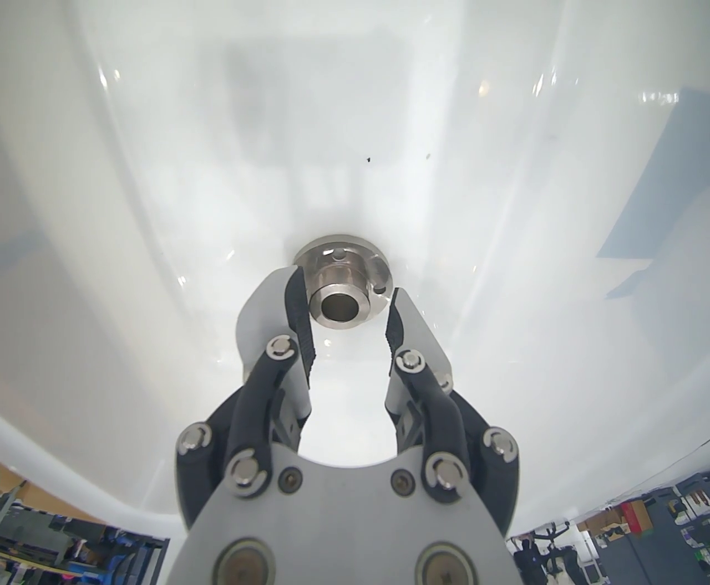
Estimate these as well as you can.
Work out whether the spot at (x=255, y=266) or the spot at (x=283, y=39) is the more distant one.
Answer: The spot at (x=255, y=266).
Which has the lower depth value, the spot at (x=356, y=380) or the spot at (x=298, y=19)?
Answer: The spot at (x=298, y=19).
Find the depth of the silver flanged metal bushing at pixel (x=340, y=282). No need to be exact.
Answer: ~12 cm.
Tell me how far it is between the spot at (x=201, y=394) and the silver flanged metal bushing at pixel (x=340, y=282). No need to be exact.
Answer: ~17 cm.
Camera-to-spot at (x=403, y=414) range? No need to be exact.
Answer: ~9 cm.
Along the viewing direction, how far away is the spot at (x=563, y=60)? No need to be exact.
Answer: ~9 cm.
